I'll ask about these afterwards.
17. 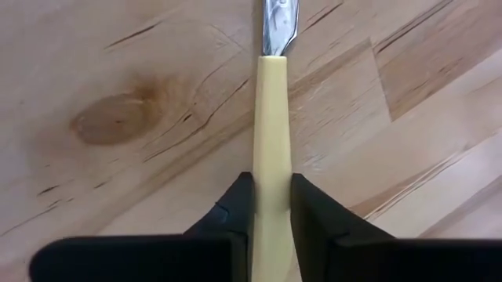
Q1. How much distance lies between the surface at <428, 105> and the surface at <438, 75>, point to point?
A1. 1.1 cm

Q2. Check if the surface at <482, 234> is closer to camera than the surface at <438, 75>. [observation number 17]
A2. No

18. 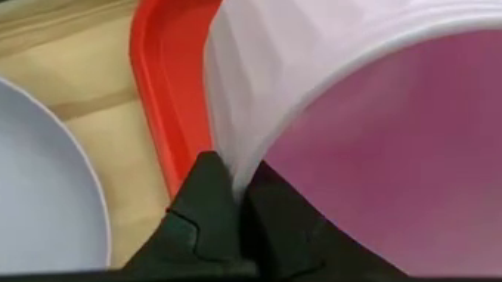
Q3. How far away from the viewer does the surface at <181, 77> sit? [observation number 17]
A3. 6.8 cm

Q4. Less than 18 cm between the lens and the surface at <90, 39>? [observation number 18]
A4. No

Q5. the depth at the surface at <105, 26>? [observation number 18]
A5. 33.8 cm

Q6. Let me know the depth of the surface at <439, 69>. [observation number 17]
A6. 8.9 cm

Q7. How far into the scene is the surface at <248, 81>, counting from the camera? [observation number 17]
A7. 7.4 cm

